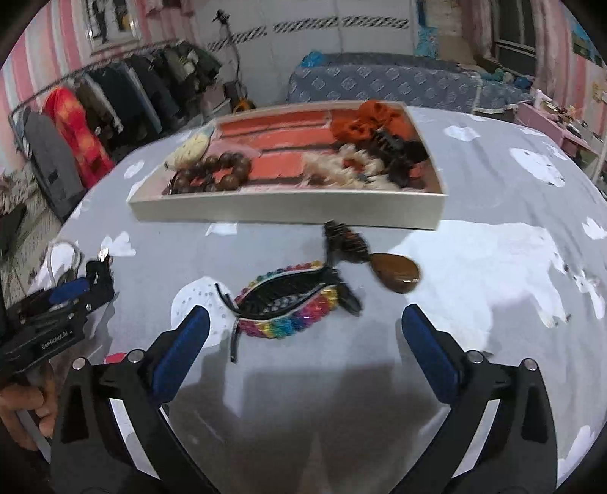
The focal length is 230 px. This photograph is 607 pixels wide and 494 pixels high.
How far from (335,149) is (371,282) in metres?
0.185

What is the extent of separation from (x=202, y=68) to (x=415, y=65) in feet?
7.751

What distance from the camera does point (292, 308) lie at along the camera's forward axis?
12.2 cm

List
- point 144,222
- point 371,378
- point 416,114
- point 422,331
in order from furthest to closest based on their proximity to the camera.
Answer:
point 416,114 → point 144,222 → point 371,378 → point 422,331

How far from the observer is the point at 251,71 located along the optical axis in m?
2.660

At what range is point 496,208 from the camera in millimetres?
163

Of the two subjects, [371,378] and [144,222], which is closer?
[371,378]

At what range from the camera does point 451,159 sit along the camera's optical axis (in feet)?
0.735

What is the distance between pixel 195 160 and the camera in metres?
0.279

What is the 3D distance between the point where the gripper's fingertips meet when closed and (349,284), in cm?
3.5

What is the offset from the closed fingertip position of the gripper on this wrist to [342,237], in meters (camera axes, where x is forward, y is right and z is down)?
(0.014, 0.023, -0.039)

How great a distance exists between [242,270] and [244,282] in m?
0.011

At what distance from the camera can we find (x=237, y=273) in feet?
0.551

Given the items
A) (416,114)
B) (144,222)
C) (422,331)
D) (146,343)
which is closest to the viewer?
(422,331)

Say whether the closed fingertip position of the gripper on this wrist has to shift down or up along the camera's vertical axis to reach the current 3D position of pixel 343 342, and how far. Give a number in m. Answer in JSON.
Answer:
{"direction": "down", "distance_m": 0.020}

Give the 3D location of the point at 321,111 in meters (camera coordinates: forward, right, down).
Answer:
(0.329, 0.029, -0.206)

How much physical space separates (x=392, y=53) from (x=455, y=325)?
139.66 inches

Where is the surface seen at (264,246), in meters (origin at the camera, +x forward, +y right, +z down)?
(0.182, -0.031, 0.003)

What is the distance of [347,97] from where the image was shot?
121.8cm

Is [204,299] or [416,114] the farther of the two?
[416,114]

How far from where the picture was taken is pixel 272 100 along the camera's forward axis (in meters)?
3.004

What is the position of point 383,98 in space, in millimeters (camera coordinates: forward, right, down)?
(1187, 492, -883)

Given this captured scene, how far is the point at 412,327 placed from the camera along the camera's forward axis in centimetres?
9.5

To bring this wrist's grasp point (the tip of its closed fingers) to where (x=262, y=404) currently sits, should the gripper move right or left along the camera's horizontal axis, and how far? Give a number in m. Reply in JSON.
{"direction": "left", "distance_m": 0.023}

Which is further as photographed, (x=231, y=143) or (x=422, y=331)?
(x=231, y=143)

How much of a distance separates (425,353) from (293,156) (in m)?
0.251

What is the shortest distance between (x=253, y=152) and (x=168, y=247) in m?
0.162
